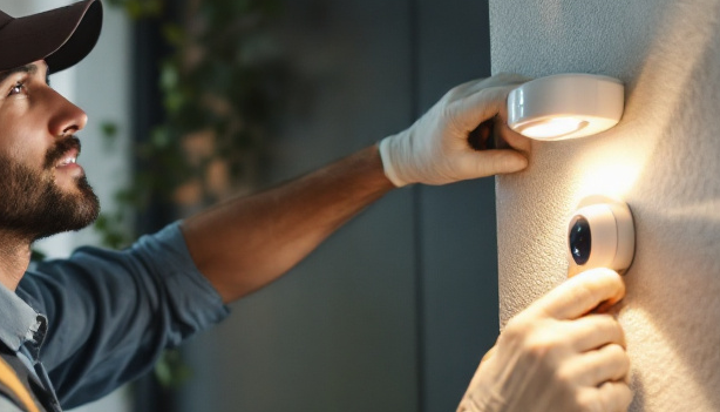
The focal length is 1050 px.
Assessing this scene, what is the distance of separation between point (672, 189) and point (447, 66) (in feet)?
1.92

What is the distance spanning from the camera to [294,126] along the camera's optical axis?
1.74 metres

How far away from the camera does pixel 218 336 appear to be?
2.02 m

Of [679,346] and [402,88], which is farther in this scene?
[402,88]

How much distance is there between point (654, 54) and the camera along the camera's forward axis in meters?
0.81

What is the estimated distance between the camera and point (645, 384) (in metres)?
0.82

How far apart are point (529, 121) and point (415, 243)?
587mm

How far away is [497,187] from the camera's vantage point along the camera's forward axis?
102cm

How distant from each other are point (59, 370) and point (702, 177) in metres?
0.83

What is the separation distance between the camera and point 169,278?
1.30m

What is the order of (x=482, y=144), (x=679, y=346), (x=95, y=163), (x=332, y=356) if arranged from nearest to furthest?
(x=679, y=346), (x=482, y=144), (x=332, y=356), (x=95, y=163)

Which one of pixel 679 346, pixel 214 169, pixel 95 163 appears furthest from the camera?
pixel 95 163

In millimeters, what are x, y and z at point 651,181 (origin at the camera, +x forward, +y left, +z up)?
(811, -217, 18)

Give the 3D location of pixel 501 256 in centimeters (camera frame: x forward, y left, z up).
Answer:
(99, -13, -5)

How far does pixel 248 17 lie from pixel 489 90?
101 cm

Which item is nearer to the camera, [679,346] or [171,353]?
[679,346]

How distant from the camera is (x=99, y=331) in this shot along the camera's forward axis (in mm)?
1277

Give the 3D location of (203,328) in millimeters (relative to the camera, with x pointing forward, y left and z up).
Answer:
(1325, 199, -155)

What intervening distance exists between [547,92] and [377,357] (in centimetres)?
74

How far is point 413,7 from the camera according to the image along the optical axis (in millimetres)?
1430

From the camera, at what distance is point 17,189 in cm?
106

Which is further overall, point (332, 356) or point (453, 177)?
point (332, 356)

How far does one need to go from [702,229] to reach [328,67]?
3.15 ft
